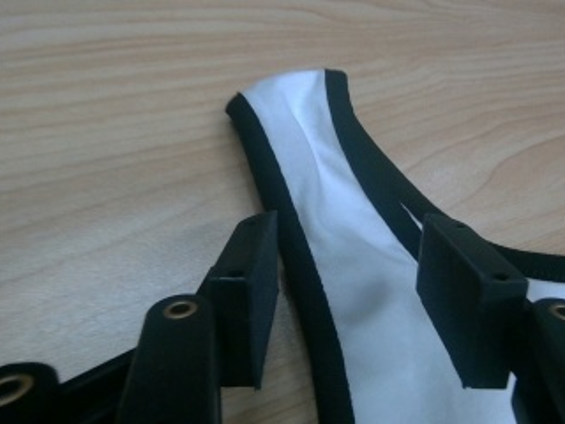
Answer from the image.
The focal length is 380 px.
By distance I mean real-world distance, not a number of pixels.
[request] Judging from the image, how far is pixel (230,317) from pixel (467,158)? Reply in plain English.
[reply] 0.130 meters
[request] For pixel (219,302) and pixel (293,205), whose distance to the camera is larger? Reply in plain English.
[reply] Pixel (293,205) sits farther back.
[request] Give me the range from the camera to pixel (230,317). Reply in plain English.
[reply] Around 0.070 meters.
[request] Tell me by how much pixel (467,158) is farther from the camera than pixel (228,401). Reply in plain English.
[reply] 0.053 meters.
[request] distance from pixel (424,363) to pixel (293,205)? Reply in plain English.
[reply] Just about 0.063 meters.
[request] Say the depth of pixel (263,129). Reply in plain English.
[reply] It's 0.139 meters away.
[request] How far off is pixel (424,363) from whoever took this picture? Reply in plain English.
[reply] 0.115 meters.
